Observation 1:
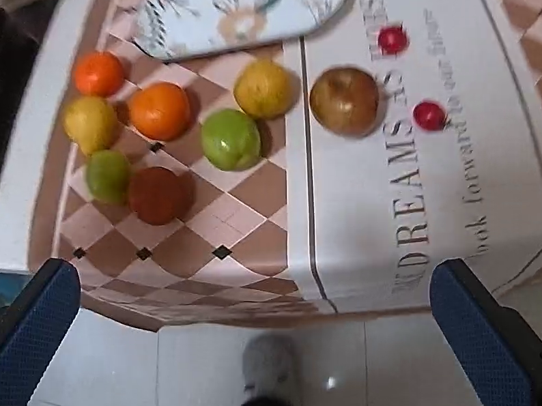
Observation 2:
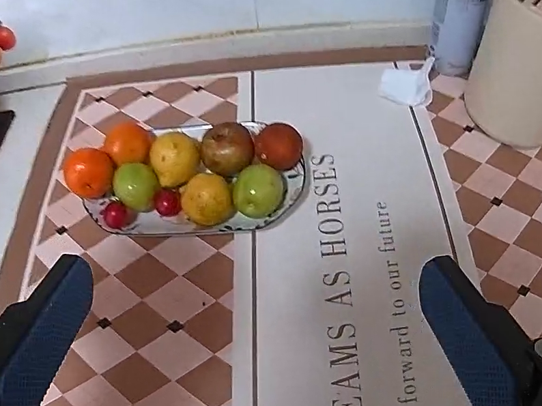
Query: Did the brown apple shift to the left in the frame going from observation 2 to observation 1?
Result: no
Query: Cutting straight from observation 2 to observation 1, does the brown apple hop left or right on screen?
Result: right
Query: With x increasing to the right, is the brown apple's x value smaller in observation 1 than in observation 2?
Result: no
